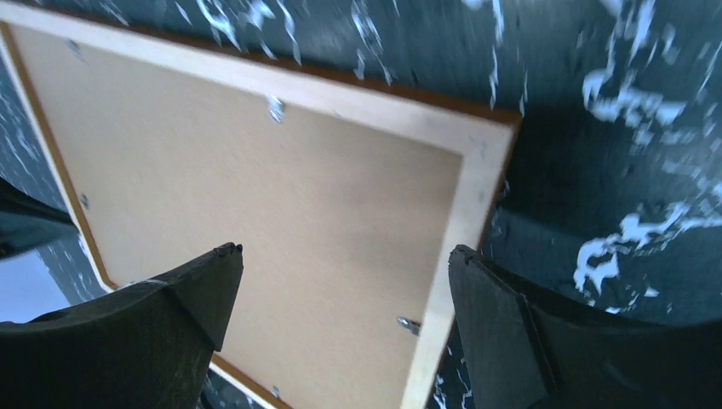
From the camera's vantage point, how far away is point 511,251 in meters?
0.18

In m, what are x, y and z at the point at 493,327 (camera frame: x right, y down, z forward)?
(0.036, 0.032, 0.100)

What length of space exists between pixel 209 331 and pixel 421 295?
0.12 meters

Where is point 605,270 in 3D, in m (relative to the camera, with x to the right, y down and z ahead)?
(0.106, 0.027, 0.158)

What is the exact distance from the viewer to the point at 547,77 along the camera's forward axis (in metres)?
0.14

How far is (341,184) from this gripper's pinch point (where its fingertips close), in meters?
0.06

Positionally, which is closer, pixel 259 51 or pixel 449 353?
pixel 259 51

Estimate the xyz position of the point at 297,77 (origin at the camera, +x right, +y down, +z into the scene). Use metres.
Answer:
(-0.031, -0.063, 0.177)

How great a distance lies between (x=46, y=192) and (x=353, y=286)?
1.628ft

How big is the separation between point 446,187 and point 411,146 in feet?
0.08

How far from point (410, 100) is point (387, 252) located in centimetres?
8.7

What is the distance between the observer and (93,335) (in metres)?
0.07

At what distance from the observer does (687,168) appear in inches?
5.06

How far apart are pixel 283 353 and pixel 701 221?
29.4cm

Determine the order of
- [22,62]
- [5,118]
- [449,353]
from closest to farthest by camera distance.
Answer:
[449,353]
[22,62]
[5,118]

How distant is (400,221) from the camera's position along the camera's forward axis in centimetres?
19.2

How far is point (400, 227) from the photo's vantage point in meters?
0.19

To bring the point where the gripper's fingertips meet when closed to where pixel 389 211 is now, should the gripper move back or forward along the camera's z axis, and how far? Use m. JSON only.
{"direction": "forward", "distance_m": 0.043}

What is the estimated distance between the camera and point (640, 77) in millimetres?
124

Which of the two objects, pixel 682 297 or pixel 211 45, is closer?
pixel 682 297

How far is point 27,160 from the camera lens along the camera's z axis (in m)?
0.47

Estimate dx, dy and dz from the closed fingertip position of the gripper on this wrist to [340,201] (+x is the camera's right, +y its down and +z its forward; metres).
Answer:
(-0.004, -0.021, 0.058)

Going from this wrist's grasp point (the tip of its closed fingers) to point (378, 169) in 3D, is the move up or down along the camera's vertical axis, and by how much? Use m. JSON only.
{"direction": "up", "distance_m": 0.037}

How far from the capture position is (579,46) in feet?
0.42

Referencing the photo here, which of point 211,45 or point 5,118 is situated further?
point 5,118

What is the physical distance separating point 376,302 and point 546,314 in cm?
16.1

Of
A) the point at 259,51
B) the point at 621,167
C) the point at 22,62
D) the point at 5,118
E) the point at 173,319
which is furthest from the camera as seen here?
the point at 5,118
